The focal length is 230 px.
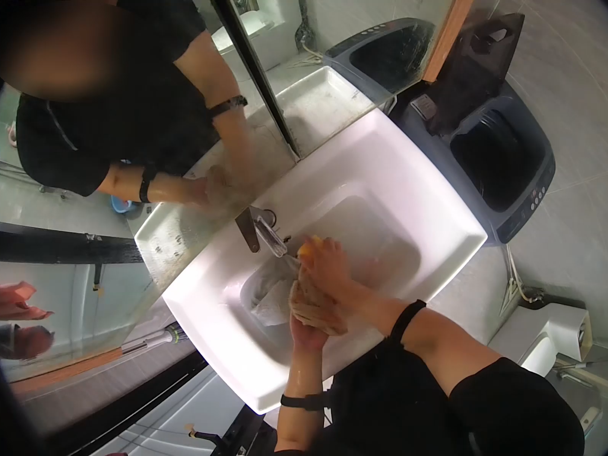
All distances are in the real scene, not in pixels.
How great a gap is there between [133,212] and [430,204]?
199.3 centimetres

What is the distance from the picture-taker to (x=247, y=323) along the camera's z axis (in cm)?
59.2

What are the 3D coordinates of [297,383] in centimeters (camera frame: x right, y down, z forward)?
(-2.1, 31.0, 39.3)

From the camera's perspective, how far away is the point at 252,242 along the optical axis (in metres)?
0.406

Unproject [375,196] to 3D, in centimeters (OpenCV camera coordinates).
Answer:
(17.5, -7.9, 55.4)

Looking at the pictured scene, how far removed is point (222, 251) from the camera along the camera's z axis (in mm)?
578

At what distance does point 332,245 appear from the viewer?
51.4 centimetres

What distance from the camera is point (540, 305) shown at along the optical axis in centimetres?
87.3

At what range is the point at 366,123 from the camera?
544 mm

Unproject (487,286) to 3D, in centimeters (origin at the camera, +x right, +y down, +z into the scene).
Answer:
(117.2, 38.4, 112.2)

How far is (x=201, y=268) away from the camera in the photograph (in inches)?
22.97

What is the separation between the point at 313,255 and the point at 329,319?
0.462ft

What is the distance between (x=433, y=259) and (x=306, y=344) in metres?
0.361

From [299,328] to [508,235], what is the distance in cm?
60.2

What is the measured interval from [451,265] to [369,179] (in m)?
0.302

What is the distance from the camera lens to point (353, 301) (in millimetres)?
451

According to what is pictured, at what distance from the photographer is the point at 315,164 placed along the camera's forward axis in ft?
1.875
